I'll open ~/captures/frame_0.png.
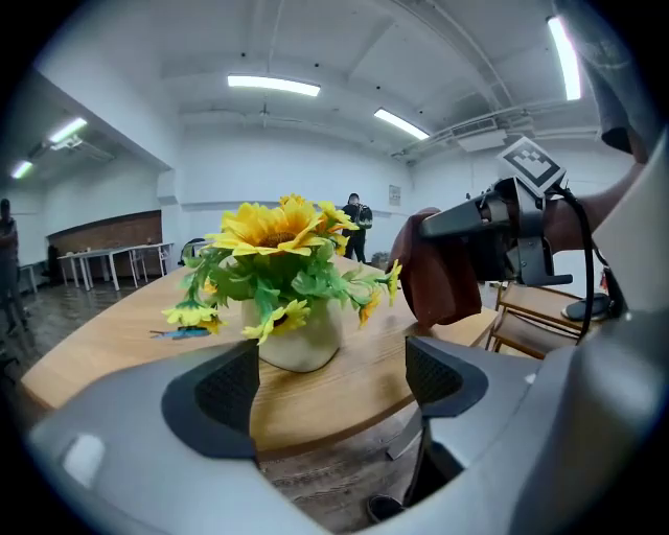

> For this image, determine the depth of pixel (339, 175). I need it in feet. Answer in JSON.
{"result_ft": 10.8}
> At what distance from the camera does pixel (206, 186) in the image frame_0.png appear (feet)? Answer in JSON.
{"result_ft": 7.7}
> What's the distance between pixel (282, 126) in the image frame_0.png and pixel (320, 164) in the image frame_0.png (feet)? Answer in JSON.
{"result_ft": 3.8}
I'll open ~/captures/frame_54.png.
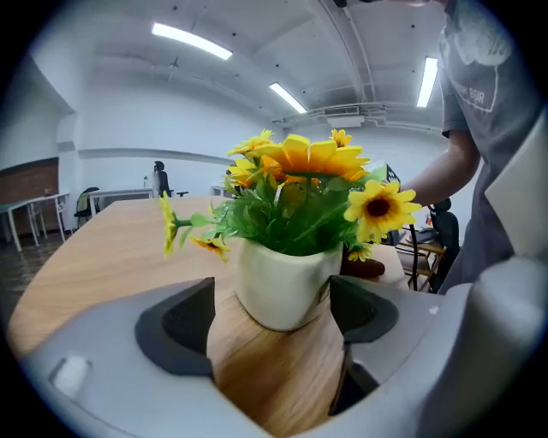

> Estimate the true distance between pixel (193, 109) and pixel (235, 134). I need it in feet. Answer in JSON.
{"result_ft": 4.0}
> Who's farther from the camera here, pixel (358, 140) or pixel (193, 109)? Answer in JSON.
{"result": "pixel (358, 140)"}
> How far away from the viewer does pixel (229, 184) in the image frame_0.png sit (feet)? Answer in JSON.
{"result_ft": 8.3}
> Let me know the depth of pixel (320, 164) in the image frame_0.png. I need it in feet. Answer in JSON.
{"result_ft": 10.1}
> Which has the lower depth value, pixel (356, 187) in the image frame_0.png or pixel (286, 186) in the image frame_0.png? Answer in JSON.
{"result": "pixel (286, 186) in the image frame_0.png"}
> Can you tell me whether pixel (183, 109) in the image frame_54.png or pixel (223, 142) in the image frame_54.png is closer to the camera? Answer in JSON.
{"result": "pixel (183, 109) in the image frame_54.png"}
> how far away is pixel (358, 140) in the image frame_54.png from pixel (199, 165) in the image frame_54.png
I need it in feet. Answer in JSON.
{"result_ft": 14.1}
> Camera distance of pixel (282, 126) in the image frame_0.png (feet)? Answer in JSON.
{"result_ft": 8.4}
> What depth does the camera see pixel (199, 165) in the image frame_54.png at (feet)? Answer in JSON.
{"result_ft": 8.8}
